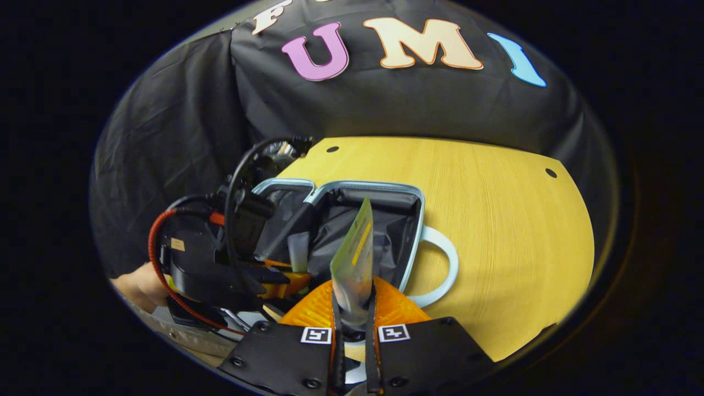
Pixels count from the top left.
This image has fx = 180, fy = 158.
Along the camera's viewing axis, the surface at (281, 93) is 629 mm out.
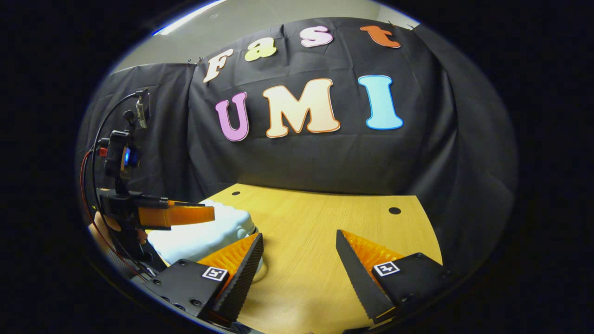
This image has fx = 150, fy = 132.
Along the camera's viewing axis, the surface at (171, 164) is 829 mm out.
